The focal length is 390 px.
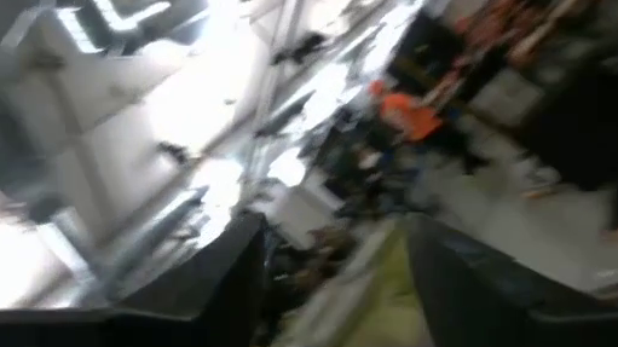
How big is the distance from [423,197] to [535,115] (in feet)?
9.573

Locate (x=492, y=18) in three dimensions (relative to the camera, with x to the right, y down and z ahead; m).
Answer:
(1.338, -1.127, 2.807)

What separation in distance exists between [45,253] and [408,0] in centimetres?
450.3

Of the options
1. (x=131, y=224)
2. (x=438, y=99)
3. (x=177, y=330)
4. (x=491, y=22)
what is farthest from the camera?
(x=131, y=224)

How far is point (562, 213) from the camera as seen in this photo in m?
2.572

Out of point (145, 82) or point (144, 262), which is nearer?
point (145, 82)

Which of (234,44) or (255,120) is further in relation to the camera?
(255,120)

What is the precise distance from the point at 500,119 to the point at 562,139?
3.219 feet

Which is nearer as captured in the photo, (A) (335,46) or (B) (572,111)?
(B) (572,111)

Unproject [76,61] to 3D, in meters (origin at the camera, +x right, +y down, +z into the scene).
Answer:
(-1.487, -0.721, 2.446)

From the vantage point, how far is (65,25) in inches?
85.80

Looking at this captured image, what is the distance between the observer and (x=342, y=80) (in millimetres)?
5148

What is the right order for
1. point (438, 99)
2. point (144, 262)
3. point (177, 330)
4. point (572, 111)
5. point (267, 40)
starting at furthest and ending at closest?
1. point (144, 262)
2. point (267, 40)
3. point (438, 99)
4. point (572, 111)
5. point (177, 330)

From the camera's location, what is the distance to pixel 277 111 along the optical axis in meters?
4.603

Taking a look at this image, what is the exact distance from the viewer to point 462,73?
288.2 centimetres

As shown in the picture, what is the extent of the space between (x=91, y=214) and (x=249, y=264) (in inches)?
167.91

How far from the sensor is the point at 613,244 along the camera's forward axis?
194.0cm

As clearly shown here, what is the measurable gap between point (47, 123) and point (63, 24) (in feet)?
2.638

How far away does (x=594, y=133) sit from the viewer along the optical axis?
2.193 metres

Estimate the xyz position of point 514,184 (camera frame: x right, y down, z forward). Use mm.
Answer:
(1934, 100, 3694)

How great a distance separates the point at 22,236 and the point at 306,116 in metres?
3.353

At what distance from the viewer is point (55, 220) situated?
134.96 inches

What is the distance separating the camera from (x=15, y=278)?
3.630 metres
